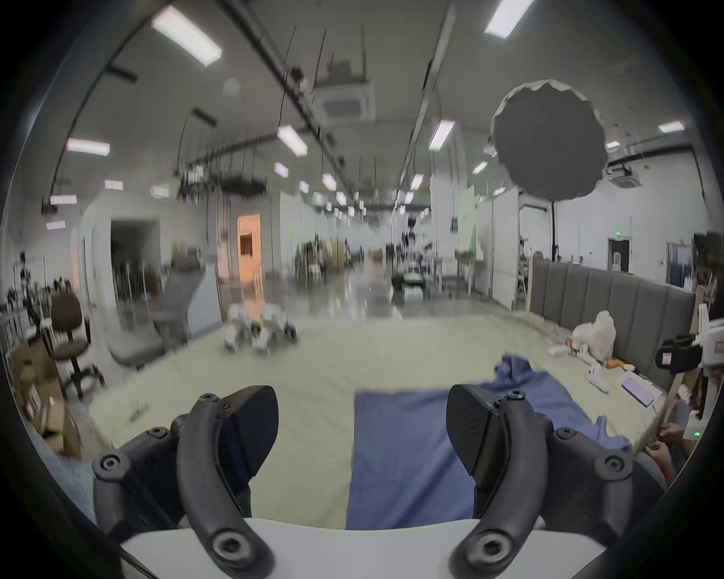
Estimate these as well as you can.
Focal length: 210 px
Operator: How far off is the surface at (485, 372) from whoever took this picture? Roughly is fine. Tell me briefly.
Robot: 0.6m, roughly.
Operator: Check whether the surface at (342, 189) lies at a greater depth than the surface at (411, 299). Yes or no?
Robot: yes
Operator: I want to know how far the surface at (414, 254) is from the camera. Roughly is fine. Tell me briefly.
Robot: Maybe 4.3m.
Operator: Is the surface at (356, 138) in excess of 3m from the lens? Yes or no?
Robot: yes
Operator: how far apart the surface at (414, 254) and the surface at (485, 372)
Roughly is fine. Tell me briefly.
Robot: I get 3.9m.
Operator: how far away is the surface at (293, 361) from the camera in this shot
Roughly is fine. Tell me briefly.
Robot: It's about 0.8m away.
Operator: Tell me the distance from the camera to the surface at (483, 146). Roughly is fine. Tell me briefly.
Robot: 5.8m or so.
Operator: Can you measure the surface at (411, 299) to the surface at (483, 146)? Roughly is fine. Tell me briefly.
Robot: The distance is about 6.8m.
